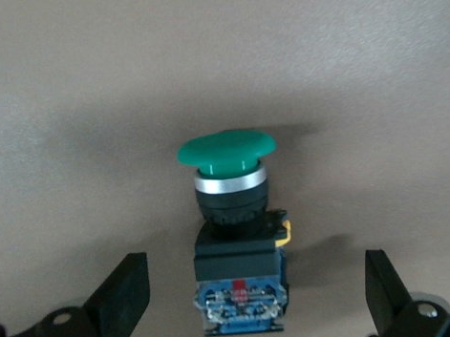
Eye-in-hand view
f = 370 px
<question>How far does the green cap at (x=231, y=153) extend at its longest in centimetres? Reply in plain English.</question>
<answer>Lengthwise, the green cap at (x=231, y=153) comes in at around 4.0 centimetres.</answer>
